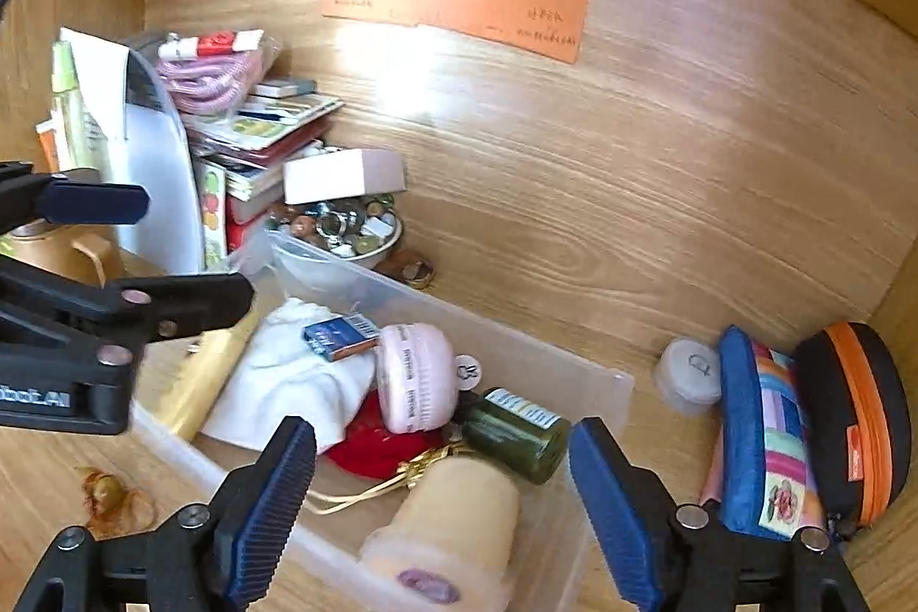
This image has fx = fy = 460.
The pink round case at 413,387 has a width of 4.2 centimeters.
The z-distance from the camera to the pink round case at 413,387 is 22.8 centimeters.
